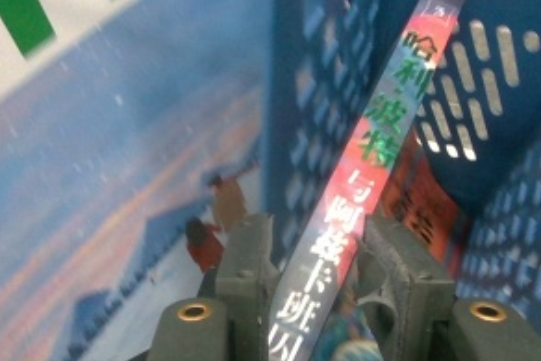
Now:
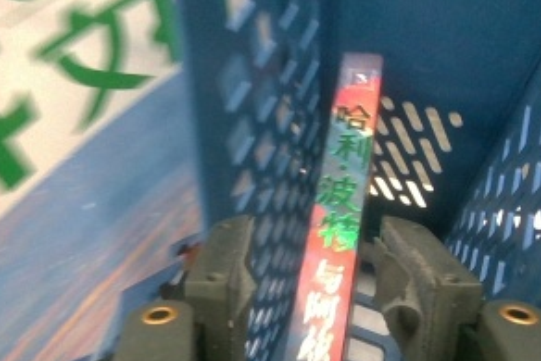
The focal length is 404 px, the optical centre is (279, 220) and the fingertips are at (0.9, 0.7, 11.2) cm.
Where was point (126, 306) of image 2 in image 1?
[151, 239]
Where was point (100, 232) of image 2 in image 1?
[129, 137]
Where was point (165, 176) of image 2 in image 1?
[204, 83]
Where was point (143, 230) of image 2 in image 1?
[176, 146]
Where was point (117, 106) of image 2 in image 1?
out of view
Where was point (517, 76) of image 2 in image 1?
out of view
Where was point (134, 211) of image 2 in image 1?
[167, 119]
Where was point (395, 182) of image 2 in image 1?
[444, 127]
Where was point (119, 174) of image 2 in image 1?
[156, 66]
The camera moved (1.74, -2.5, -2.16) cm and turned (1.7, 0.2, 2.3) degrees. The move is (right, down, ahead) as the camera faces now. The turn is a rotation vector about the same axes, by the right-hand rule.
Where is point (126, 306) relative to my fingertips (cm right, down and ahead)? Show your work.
In image 1: (151, 239)
Lens distortion: small
With the camera's turn undone = (151, 239) rotated by (-1.7, -0.2, -2.3) degrees = (150, 256)
Parallax in y = 256 - 306 = -50 px
Pixels from centre = 256 - 220 = 36 px
Depth = (focal length * move down - pixels from centre * move ahead) / parallax = (404 * (-2.5) - 36 * (-2.16)) / (-50) = (-1010 - (-77.76)) / (-50) = -932.24 / (-50) = 18.6 cm
Right of the camera = (x - centre x) * depth / focal length = (126 - 279) * 18.6 / 404 = -7.0 cm
Down from the camera = (y - centre y) * depth / focal length = (306 - 220) * 18.6 / 404 = 4.0 cm
Offset = (right, down, depth) - fingertips = (-7.0, 4.0, 18.6) - (0.9, 0.7, 11.2) = (-7.9, 3.3, 7.4) cm
Between the fingers? no
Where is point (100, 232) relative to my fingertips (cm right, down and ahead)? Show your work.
In image 1: (129, 137)
Lens distortion: small
With the camera's turn undone = (129, 137) rotated by (-1.7, -0.2, -2.3) degrees = (125, 155)
Parallax in y = 155 - 232 = -77 px
Pixels from centre = 155 - 220 = -65 px
Depth = (focal length * move down - pixels from centre * move ahead) / parallax = (404 * (-2.5) - (-65) * (-2.16)) / (-77) = (-1010 - 140.4) / (-77) = -1150.4 / (-77) = 14.9 cm
Right of the camera = (x - centre x) * depth / focal length = (100 - 279) * 14.9 / 404 = -6.6 cm
Down from the camera = (y - centre y) * depth / focal length = (232 - 220) * 14.9 / 404 = 0.4 cm
Offset = (right, down, depth) - fingertips = (-6.6, 0.4, 14.9) - (0.9, 0.7, 11.2) = (-7.5, -0.3, 3.7) cm
Between the fingers? no
